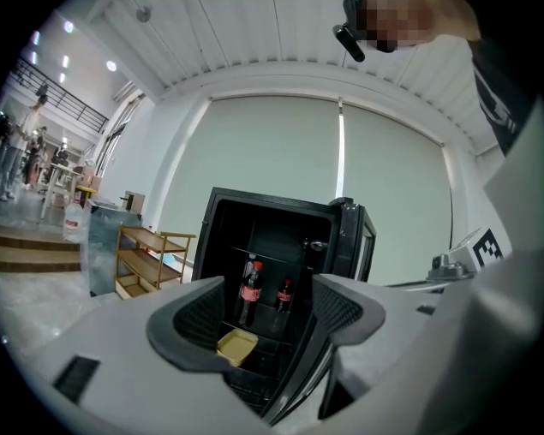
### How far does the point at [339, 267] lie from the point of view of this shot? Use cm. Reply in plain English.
The z-distance from the camera to the point at [339, 267] is 23.4 cm.

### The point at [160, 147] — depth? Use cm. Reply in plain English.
Along the camera's viewing axis, the point at [160, 147] is 112.7 cm out.

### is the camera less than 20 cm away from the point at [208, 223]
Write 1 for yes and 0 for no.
0

